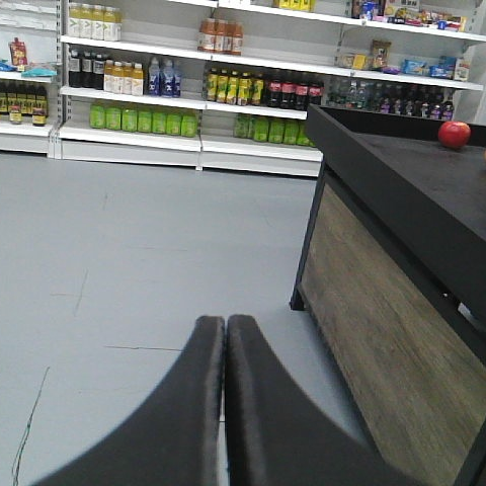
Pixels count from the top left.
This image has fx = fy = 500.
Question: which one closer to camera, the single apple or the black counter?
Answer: The black counter is nearer the lens.

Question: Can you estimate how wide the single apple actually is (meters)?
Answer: That'd be about 0.10 metres.

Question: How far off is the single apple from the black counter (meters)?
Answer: Best guess: 0.80 metres.

